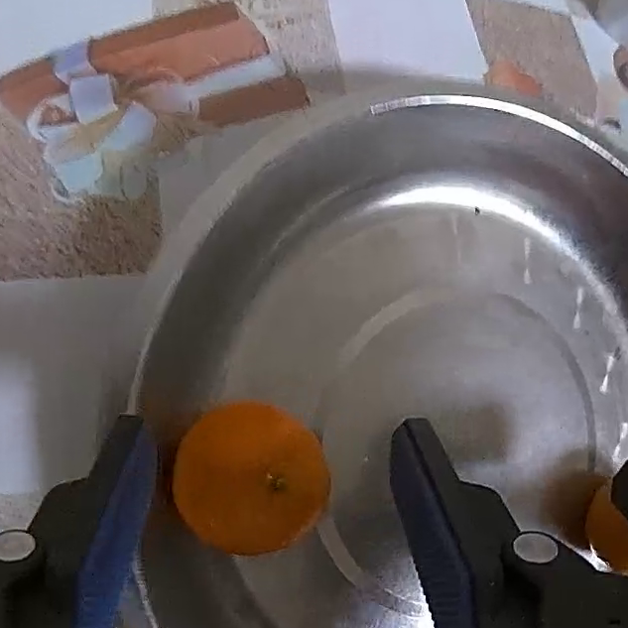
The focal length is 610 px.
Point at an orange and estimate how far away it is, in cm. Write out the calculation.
Position in the image: (253, 482)
Edge pixels: (184, 435), (312, 524)
Size in the image = √((312 − 184)² + (524 − 435)²) = 156 px
Physical size ≈ 3.9 cm
Distance = focal length × physical size / size in the image = 610 × 3.9 / 156 = 15.2 cm
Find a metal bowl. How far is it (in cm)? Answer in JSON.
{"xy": [456, 258], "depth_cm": 20.4}
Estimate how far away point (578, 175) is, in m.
0.20
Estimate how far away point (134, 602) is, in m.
0.13
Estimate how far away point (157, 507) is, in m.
0.14
